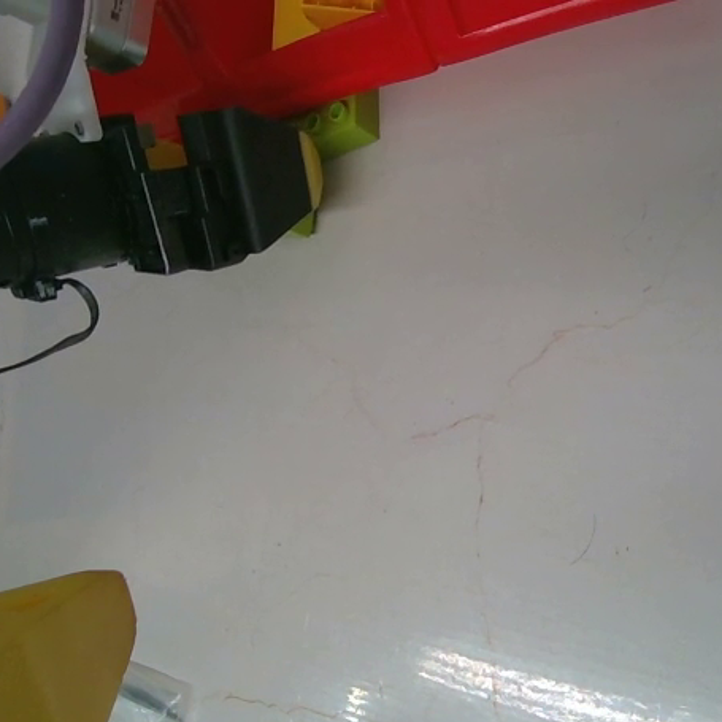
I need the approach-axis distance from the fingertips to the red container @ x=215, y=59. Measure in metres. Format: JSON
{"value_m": 0.254}

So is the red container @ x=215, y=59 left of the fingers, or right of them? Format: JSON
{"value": "left"}

